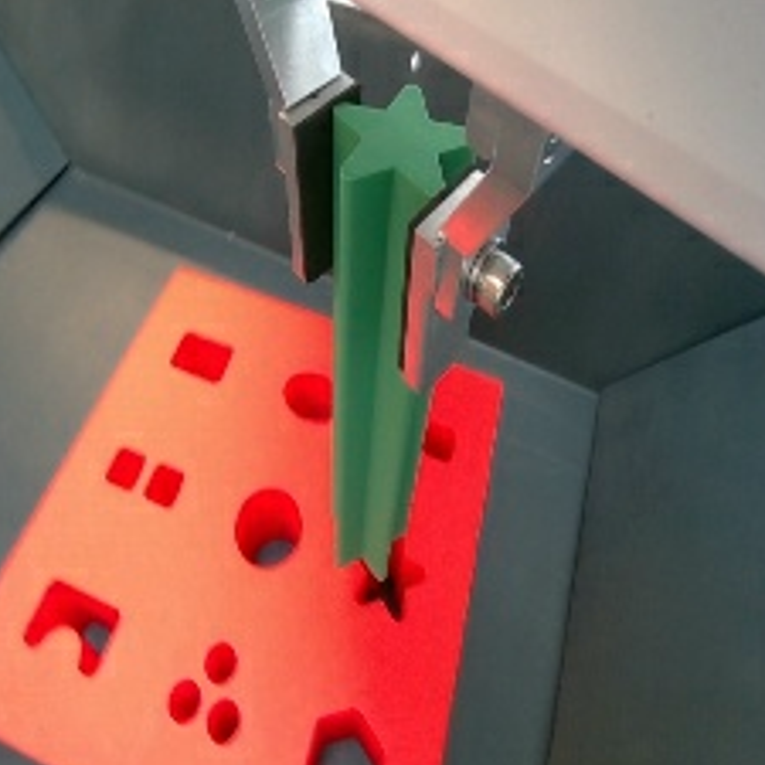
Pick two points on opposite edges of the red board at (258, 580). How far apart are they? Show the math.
Real span ≈ 22.8 cm
Opposite edges: (41, 501), (456, 652)
Apparent span = sqrt((456 - 41)^2 + (652 - 501)^2) = 442 px
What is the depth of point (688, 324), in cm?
34.0
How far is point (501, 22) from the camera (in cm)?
7.3
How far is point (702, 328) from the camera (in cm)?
33.8
